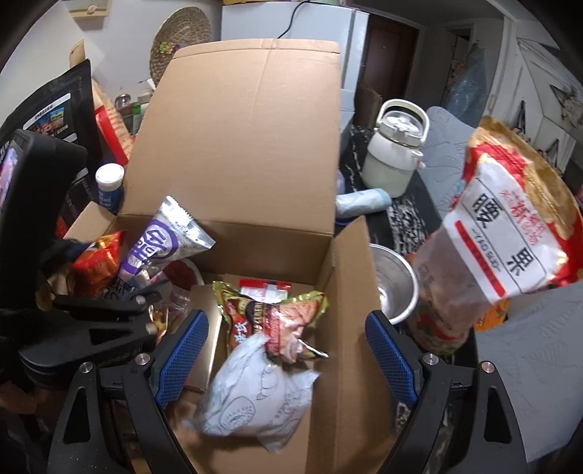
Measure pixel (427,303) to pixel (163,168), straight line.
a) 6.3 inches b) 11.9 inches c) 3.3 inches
b
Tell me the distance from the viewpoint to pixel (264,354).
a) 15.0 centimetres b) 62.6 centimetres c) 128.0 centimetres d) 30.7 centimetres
a
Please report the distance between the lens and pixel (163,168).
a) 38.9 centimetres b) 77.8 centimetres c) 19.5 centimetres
c
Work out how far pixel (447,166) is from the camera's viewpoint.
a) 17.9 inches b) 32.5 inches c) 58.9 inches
a
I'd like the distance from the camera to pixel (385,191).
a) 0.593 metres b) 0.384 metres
b
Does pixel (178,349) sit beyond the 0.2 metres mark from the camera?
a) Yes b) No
b
